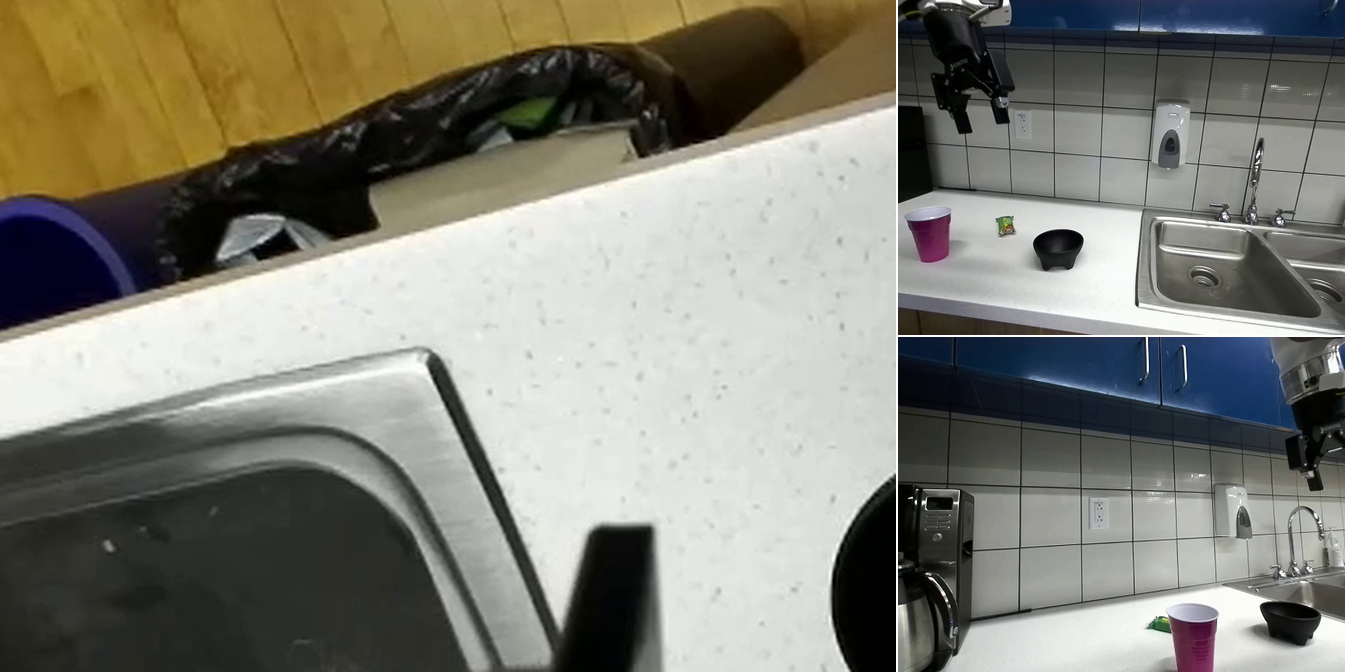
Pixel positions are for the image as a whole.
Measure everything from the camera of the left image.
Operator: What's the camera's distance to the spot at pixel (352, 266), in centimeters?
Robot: The camera is 59.8 cm from the spot at pixel (352, 266).
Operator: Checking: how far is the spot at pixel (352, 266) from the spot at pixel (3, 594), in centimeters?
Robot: Estimated: 35.2 cm.
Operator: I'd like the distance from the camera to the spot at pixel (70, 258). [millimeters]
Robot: 1169 mm, roughly.
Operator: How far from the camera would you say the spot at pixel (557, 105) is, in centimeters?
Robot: The depth is 94.0 cm.
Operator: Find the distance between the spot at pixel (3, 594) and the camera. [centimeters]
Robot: Around 84.0 cm.
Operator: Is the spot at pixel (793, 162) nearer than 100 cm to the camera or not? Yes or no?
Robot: Yes.
